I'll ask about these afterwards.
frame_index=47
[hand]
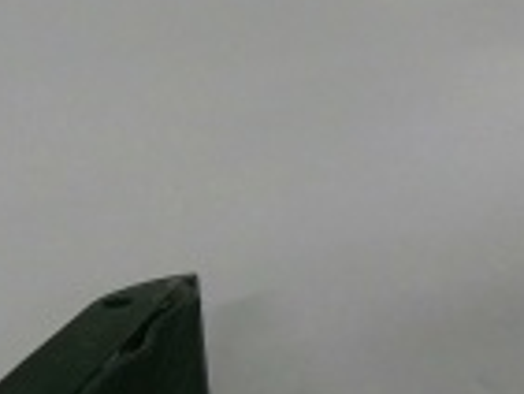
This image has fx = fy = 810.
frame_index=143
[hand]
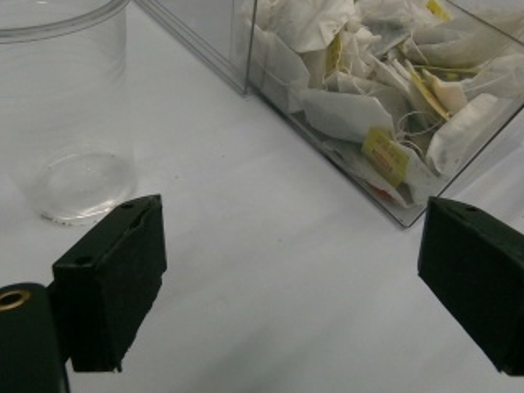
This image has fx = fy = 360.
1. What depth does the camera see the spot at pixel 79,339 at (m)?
About 0.067 meters from the camera.
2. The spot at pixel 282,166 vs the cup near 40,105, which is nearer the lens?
The closer one is the cup near 40,105.
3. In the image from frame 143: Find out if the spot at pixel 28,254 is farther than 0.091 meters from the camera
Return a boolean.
true
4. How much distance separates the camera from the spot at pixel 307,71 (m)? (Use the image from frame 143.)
Its depth is about 0.194 meters.
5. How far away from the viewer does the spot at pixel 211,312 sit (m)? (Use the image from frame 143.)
The spot at pixel 211,312 sits about 0.146 meters away.
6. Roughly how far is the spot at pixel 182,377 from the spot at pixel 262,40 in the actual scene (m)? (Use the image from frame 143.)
I'd say 0.178 meters.
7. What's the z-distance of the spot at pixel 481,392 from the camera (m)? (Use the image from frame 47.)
0.107 meters.
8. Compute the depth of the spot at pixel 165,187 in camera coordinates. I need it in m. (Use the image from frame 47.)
Estimated at 0.138 meters.
